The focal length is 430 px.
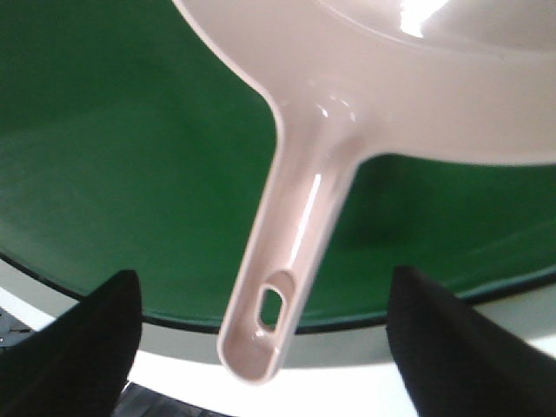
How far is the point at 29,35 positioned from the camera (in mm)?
323

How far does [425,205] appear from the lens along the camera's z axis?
8.32 inches

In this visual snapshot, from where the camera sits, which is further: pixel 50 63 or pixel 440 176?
pixel 50 63

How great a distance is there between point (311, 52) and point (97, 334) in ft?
0.400

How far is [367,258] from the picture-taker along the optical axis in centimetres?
24.9

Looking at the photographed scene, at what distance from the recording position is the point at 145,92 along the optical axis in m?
0.284

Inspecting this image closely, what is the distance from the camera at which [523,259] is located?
0.630 ft

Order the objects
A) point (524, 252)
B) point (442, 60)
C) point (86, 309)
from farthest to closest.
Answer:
point (524, 252)
point (442, 60)
point (86, 309)

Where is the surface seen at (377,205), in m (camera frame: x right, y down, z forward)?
(0.059, 0.008, 0.227)

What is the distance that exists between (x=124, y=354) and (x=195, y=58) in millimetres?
184

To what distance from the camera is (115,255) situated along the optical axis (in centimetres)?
42.2

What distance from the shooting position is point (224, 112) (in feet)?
0.834

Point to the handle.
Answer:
[292,234]

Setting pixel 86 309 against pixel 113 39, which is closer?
pixel 86 309

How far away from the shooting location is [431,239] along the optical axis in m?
0.219

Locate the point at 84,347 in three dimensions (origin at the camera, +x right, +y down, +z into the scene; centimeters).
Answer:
(-3.5, 3.0, 8.4)

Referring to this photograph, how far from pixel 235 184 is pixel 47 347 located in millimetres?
201

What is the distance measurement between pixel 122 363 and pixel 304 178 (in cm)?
8.2
